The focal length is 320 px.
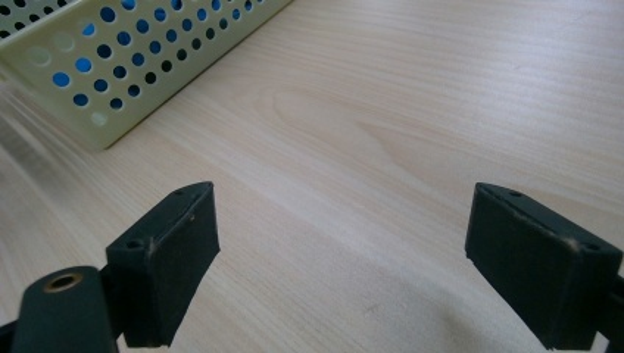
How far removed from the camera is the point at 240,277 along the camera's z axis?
149 mm

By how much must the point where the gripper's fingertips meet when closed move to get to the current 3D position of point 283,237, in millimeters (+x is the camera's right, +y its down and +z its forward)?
(-23, 23, 45)

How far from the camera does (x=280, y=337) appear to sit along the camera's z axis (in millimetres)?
130

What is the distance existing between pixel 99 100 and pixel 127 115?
0.021 meters

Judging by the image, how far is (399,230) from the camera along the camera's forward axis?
5.80 inches

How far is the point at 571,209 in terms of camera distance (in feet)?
0.451

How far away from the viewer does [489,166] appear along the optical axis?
15.8cm

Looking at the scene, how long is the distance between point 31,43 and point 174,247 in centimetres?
17.4

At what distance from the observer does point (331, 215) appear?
0.159 metres

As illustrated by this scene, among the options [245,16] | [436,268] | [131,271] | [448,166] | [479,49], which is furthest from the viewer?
[245,16]

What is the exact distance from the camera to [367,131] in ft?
0.616

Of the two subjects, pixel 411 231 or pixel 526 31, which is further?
pixel 526 31

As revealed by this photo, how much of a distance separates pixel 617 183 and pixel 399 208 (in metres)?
0.094

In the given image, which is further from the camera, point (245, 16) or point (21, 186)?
point (245, 16)

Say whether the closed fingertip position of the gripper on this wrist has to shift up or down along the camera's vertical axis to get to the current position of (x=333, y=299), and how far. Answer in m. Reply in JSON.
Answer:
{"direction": "down", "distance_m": 0.045}

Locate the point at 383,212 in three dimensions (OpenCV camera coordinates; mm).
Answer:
(35, 17, 154)

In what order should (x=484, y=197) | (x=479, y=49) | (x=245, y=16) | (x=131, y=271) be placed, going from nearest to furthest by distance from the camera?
1. (x=131, y=271)
2. (x=484, y=197)
3. (x=479, y=49)
4. (x=245, y=16)

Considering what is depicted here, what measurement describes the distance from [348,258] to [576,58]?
0.185 metres

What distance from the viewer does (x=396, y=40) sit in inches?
9.33

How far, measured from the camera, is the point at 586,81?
17.8cm

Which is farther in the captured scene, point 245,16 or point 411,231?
point 245,16

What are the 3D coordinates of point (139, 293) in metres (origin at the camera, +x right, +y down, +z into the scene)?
(-0.035, 0.024, 0.064)

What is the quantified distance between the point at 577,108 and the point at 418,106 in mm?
81

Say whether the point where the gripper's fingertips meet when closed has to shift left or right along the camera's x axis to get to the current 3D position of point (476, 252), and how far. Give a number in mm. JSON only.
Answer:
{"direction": "right", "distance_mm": 40}

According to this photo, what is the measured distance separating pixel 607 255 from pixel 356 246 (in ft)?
0.310

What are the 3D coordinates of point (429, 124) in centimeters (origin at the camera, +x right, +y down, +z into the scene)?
(6.7, -3.0, 18.2)

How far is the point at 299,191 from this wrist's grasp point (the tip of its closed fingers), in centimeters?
6.1
